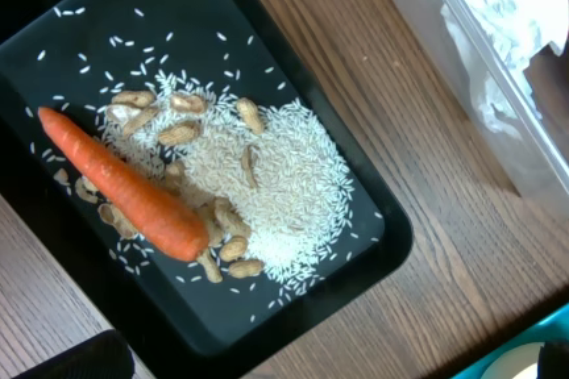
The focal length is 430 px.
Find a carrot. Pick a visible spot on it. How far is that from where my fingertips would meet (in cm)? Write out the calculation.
Where the fingertips would meet: pixel (332, 355), depth ~ 9.5 cm
Carrot: pixel (169, 224), depth ~ 26.2 cm
Forward = object depth - fingertip depth = 26.2 - 9.5 = 16.7 cm
Right of the fingertips ~ -10.2 cm
Down from the fingertips ~ -2.1 cm
Total distance = sqrt(forward**2 + right**2 + down**2) = sqrt(16.7**2 + (-10.2)**2 + (-2.1)**2) = 19.7 cm
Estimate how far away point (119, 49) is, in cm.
27.6
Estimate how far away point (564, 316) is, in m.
0.32
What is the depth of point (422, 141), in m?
0.30
